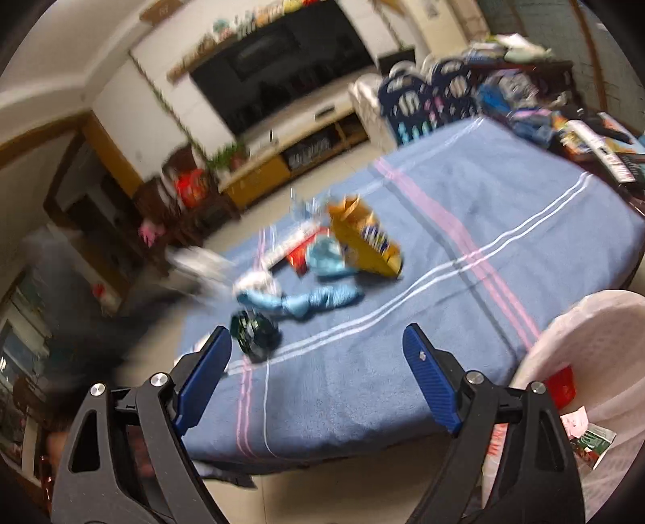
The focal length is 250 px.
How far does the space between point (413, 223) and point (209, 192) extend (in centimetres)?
220.2

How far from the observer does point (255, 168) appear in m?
2.043

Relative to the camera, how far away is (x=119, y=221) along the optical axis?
11.604 ft

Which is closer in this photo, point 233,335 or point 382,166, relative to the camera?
point 233,335

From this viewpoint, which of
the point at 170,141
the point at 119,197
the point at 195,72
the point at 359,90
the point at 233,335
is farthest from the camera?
the point at 119,197

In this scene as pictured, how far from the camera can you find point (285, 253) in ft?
1.478

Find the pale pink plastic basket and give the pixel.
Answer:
(596, 334)

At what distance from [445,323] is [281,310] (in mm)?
227

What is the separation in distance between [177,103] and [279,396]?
2.814 metres

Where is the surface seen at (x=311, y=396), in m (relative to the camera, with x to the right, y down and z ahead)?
(-0.009, 0.152, 0.251)

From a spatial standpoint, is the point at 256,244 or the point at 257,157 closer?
the point at 256,244

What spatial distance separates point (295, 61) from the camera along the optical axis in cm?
180.9

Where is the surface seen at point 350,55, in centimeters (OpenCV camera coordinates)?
(30.3, -204.3, 180.6)

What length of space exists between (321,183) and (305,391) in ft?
5.936

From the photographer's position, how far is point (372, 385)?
8.95 inches

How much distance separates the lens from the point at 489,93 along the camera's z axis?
39.7cm

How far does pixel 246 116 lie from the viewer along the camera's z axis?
2110 millimetres

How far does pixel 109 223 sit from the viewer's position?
11.022 feet
